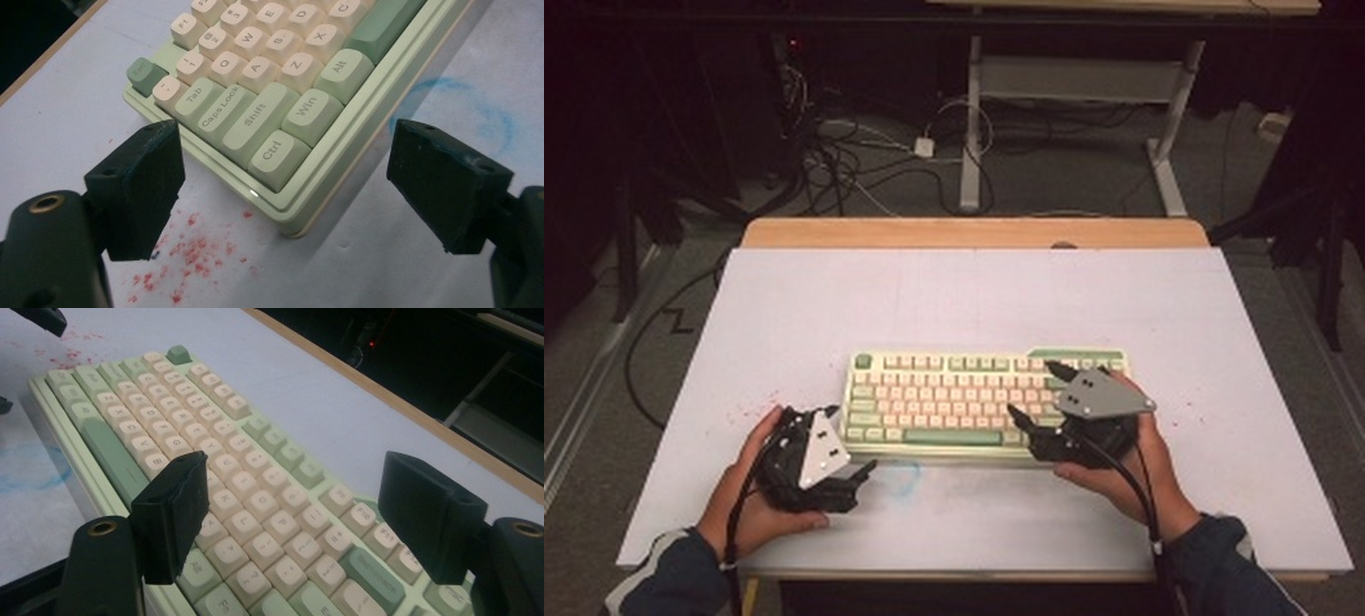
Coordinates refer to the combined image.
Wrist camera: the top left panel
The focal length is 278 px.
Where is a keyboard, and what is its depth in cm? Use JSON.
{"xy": [283, 82], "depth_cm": 12.9}
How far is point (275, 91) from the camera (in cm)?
12.3
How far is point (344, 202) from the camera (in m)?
0.120
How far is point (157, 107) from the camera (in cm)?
15.3
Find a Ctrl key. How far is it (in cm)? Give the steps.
Location: (276, 156)
Edge pixels: (260, 181), (293, 137)
Size in the image = √((293 - 260)² + (181 - 137)²) = 55 px
Real size ≈ 2.2 cm
Depth = focal length × real size / size in the image = 278 × 2.2 / 55 = 11.1 cm
